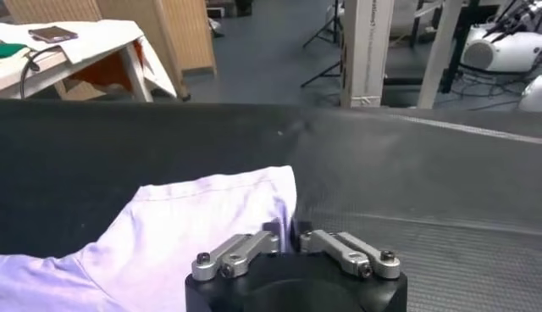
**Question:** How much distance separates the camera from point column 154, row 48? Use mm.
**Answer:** approximately 2010 mm

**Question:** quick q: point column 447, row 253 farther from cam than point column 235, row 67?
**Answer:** no

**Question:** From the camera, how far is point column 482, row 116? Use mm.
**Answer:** approximately 321 mm

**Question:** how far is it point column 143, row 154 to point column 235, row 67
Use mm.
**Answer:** approximately 2611 mm

